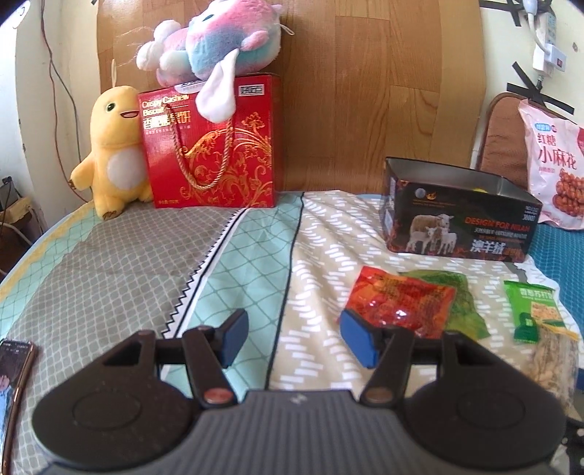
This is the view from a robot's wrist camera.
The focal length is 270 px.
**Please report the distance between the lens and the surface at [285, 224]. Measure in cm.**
The depth is 34.1 centimeters.

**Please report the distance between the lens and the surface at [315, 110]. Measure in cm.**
The depth is 41.3 centimeters.

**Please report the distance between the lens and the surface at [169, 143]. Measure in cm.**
The depth is 35.4 centimeters.

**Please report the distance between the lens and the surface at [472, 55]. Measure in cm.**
The depth is 29.8 centimeters.

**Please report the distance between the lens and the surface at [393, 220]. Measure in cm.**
The depth is 28.2 centimeters.

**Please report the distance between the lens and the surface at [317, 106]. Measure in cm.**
The depth is 40.9 centimeters.

